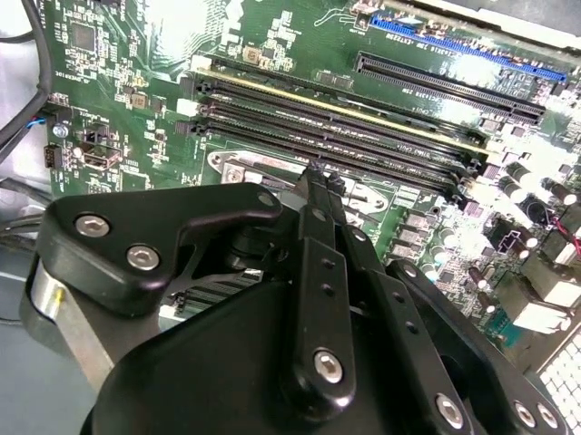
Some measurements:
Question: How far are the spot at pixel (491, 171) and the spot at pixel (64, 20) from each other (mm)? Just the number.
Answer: 217

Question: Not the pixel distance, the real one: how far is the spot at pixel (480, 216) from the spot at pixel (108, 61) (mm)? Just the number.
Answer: 214

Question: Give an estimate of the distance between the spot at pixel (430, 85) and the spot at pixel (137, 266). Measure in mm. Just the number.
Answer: 151

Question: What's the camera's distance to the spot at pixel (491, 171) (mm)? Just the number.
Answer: 171

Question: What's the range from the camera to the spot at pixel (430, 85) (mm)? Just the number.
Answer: 164

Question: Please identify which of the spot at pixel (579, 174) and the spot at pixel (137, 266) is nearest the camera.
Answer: spot at pixel (137, 266)

